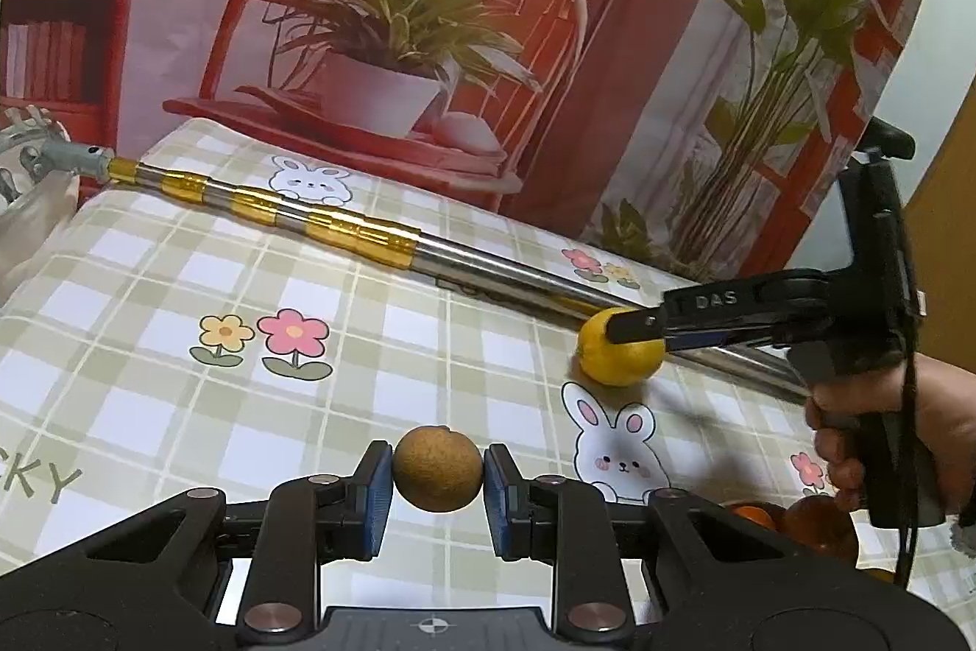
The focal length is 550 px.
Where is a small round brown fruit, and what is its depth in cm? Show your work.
Position in the image: (435, 462)
Edge pixels: (437, 426), (437, 512)
Apparent span = 512 - 426 = 86 px
Physical span ≈ 2.2 cm
Distance from the camera = focal length * physical span / apparent span = 550 * 2.2 / 86 = 14.1 cm
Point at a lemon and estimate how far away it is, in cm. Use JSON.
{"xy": [619, 366], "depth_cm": 32.9}
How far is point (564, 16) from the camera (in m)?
0.553
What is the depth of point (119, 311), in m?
0.262
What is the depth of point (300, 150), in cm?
64.7
